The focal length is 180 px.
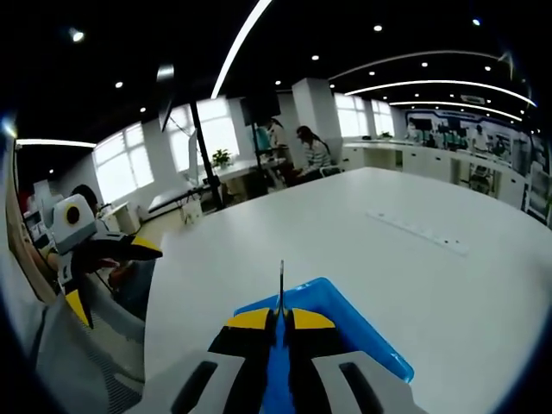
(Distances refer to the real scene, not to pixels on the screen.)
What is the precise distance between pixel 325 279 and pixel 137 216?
4.558 meters

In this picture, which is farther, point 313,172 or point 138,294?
point 313,172

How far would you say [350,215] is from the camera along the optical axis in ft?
1.562

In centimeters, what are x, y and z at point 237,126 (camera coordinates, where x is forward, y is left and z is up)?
(397.7, 101.0, 231.0)

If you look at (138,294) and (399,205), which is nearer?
(399,205)

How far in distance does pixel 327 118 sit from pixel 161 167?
398.0 centimetres

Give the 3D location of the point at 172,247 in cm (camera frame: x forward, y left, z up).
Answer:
(48.6, 32.4, -8.5)

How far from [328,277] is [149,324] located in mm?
332

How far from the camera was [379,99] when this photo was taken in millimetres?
4761

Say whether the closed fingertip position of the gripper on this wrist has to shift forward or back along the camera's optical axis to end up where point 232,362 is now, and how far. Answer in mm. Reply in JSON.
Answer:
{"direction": "back", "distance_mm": 78}

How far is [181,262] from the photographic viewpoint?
404mm

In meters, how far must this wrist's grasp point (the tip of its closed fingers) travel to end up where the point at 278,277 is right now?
0.190

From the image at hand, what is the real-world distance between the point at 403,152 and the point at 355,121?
3.622 m

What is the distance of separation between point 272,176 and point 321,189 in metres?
1.757

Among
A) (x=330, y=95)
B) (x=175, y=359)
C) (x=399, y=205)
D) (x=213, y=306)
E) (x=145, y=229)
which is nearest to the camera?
(x=175, y=359)

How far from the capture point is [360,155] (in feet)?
9.142

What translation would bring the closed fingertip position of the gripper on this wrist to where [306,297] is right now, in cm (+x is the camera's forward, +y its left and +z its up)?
(9.1, -3.2, -3.8)

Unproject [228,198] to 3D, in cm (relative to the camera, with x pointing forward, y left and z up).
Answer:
(277.1, 79.4, 33.4)

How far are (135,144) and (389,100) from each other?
7950mm

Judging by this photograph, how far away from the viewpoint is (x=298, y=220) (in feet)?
1.661

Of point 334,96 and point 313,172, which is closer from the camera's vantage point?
point 313,172

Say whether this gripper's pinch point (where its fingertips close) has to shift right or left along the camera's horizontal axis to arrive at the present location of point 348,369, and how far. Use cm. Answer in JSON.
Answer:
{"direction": "right", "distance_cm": 2.2}

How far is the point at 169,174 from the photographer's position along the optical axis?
11.693ft

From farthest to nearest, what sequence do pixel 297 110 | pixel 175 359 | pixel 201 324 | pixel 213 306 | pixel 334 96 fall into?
1. pixel 334 96
2. pixel 297 110
3. pixel 213 306
4. pixel 201 324
5. pixel 175 359

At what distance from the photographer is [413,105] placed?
430.4 cm

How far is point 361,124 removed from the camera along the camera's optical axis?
4955mm

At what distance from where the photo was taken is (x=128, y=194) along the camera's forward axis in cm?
318.7
